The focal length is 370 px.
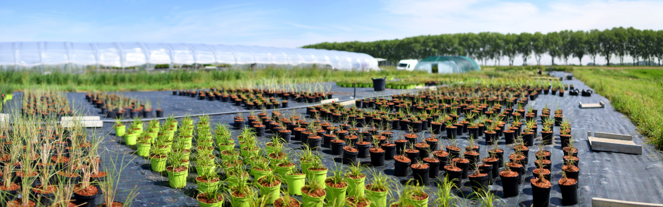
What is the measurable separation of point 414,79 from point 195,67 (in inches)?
547

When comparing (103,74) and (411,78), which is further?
(411,78)

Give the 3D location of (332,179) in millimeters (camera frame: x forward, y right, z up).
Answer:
(3334, 13, -691)

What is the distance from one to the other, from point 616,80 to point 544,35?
50391 mm

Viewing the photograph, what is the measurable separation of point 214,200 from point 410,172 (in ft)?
7.36

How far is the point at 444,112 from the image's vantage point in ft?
23.8

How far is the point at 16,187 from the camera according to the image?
122 inches

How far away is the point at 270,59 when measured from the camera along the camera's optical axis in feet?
89.2

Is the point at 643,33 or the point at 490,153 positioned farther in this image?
the point at 643,33

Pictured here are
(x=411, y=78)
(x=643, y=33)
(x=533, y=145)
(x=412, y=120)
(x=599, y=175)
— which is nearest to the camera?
(x=599, y=175)

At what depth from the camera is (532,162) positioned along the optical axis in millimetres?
4623

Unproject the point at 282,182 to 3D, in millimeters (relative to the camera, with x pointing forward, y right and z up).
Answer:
(3716, -497, -794)

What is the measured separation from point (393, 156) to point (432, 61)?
2869cm

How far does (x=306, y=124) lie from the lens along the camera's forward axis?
6373 mm

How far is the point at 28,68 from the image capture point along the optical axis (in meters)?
19.8

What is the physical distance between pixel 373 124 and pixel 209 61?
66.0ft

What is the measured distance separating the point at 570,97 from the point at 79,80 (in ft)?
65.2

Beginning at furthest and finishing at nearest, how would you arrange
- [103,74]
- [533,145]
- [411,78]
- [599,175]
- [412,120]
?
[411,78] → [103,74] → [412,120] → [533,145] → [599,175]

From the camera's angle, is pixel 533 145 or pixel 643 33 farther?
pixel 643 33

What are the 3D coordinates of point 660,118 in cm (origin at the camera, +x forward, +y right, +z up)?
(581, 529, -24)

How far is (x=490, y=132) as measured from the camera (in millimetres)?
5542

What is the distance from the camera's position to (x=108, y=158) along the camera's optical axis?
4.74 meters

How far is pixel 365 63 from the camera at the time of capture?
119ft
